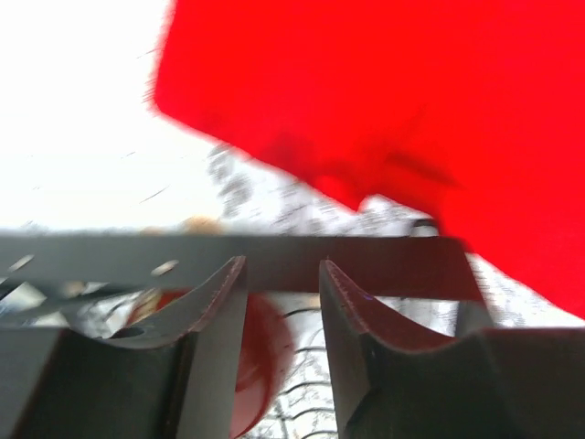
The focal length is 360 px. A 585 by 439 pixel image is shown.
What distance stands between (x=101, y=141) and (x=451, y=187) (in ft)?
0.678

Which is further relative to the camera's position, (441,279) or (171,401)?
(441,279)

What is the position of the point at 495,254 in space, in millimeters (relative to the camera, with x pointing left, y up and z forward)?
(-121, -18, 204)

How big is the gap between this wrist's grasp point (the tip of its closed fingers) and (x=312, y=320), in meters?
0.095

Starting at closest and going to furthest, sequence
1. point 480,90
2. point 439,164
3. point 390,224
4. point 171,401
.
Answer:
point 171,401 < point 480,90 < point 439,164 < point 390,224

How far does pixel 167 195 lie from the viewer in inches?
9.05

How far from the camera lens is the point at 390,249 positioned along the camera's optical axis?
7.63 inches

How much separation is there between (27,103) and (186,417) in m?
0.231

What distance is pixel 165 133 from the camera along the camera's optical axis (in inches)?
8.18

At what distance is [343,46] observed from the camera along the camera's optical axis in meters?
0.166

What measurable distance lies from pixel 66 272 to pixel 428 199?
221 mm

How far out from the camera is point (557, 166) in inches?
6.82

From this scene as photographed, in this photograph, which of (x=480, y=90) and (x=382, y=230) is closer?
(x=480, y=90)

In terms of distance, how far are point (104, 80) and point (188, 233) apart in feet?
0.341

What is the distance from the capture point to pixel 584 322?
0.216 metres

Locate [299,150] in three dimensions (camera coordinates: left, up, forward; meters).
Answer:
(-0.008, 0.040, 0.197)

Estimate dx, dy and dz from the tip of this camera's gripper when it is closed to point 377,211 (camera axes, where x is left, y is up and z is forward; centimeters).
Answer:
(-5.4, 2.4, 5.7)

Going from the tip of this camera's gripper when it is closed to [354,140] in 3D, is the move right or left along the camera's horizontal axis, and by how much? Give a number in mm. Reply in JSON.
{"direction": "right", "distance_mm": 37}

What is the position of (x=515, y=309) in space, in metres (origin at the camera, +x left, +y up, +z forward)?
(-0.144, -0.054, 0.221)

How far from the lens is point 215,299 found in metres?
0.097

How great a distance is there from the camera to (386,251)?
193mm

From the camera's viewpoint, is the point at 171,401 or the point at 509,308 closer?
the point at 171,401

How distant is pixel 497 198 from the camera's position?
0.187 meters

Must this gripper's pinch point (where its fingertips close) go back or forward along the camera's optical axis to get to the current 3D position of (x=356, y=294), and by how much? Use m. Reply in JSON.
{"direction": "back", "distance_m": 0.047}

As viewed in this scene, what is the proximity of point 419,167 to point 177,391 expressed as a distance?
0.167m

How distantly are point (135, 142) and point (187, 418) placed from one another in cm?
18.5

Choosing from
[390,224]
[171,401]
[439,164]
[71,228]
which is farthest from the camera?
[71,228]
